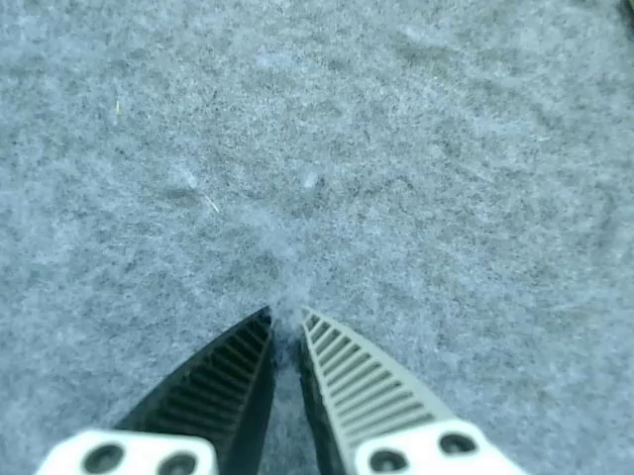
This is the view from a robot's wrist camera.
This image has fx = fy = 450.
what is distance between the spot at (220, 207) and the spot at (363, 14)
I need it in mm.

approximately 73 mm

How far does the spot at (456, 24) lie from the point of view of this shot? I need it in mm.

approximately 137 mm

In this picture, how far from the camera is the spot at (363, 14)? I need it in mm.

approximately 137 mm

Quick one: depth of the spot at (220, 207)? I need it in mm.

approximately 134 mm

